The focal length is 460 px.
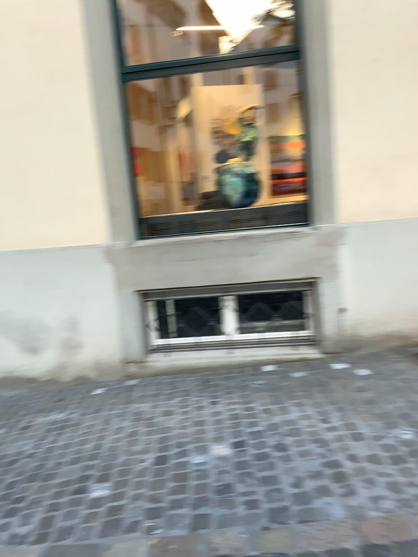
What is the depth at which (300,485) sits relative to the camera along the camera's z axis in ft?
7.19

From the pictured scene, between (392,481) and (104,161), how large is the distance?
2983 mm

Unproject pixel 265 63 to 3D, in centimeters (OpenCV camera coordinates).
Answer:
(46, -166, 367)

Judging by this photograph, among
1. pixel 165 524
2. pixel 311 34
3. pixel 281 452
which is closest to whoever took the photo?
pixel 165 524

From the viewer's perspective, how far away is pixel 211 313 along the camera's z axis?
13.4 ft

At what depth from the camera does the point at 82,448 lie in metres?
2.83

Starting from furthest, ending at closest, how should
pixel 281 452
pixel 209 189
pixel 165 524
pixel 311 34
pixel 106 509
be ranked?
pixel 209 189
pixel 311 34
pixel 281 452
pixel 106 509
pixel 165 524

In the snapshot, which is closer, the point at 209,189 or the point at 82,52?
the point at 82,52

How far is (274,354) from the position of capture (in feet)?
12.7

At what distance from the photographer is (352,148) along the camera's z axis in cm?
357

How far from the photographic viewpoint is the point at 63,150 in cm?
370

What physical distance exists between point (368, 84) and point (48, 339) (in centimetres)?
330

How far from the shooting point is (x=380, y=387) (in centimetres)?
306

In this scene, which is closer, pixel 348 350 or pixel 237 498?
pixel 237 498

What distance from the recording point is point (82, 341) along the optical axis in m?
3.93

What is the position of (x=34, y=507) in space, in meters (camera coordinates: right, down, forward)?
(-0.88, 1.19, 2.34)

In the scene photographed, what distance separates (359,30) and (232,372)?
2.79 metres

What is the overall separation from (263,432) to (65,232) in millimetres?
2248

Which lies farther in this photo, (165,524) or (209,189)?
(209,189)

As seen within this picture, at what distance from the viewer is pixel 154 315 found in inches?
160

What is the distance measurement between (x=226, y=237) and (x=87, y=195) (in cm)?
118

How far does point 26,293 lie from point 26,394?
2.77 ft

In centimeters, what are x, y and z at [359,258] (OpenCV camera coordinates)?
(120, -11, 368)
